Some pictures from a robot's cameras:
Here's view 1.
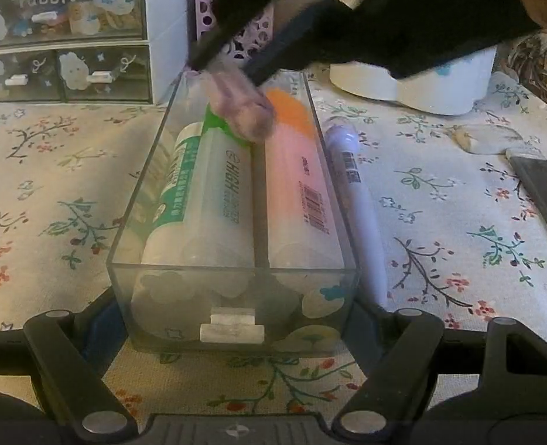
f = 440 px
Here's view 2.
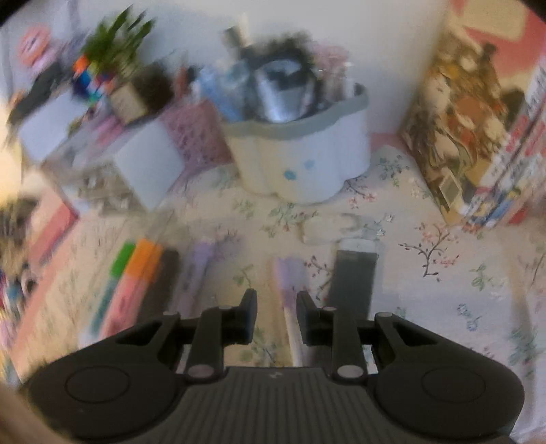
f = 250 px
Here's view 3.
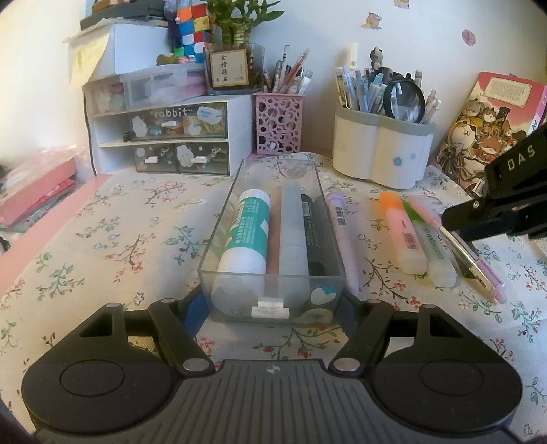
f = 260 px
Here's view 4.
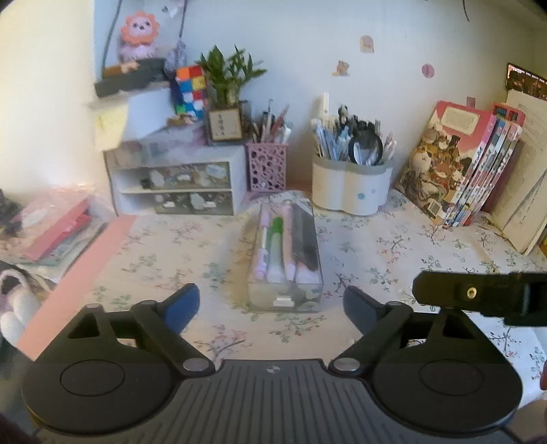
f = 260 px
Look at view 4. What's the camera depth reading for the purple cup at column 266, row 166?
About 18.2 inches from the camera.
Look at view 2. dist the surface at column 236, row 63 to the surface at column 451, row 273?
Estimated: 9.7 inches.
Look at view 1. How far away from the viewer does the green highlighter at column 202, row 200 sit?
Close to 5.0 inches.
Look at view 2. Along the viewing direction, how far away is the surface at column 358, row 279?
7.1 inches from the camera.
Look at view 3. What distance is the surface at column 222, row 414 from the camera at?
The surface at column 222, row 414 sits about 1.7 inches away.
